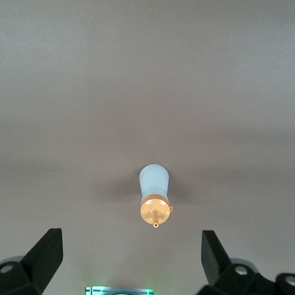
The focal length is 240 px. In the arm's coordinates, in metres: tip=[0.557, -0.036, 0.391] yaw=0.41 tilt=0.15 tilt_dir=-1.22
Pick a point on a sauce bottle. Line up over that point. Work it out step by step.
Sauce bottle: pixel (154, 192)
Where the gripper would land: (144, 129)
Offset right in the image ≈ 0.020 m
Offset up in the image ≈ -0.096 m
Image right, in the arm's axes = (cos(yaw), sin(yaw)) = (cos(0.41), sin(0.41)) = (0.917, 0.399)
Image up, in the arm's axes = (-sin(yaw), cos(yaw)) = (-0.399, 0.917)
Move = offset right · image right + offset up · image up = 0.020 · (0.917, 0.399) + (-0.096) · (-0.399, 0.917) = (0.057, -0.080) m
New position = tip + move = (0.557, -0.036) + (0.057, -0.080) = (0.614, -0.116) m
Distance to move = √(0.057² + (-0.080)²) = 0.098 m
Lined up before moving (within 0.02 m)? 0.098 ≥ 0.02, so no
